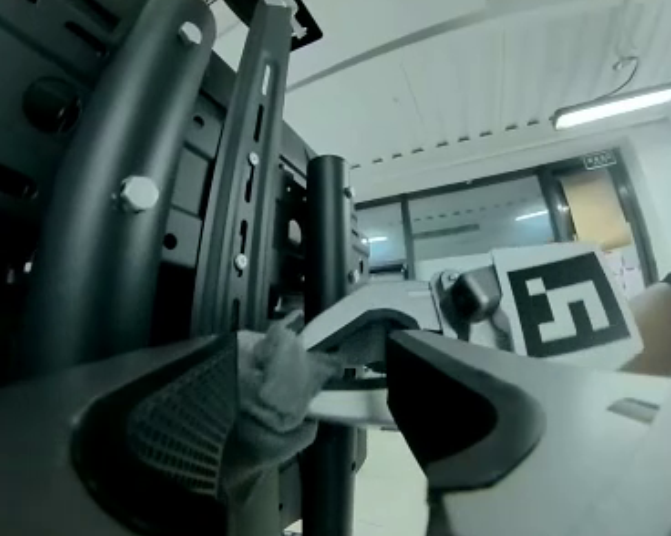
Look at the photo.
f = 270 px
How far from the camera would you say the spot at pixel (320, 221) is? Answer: 0.276 m
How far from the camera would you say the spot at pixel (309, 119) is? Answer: 2.217 m
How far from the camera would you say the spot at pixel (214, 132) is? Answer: 0.181 m
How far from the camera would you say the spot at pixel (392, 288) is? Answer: 0.186 m
